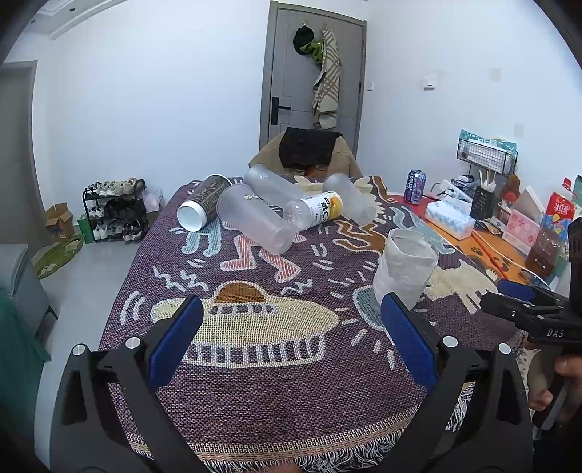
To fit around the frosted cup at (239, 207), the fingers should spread 0.07m.
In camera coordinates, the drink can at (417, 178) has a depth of 0.65m.
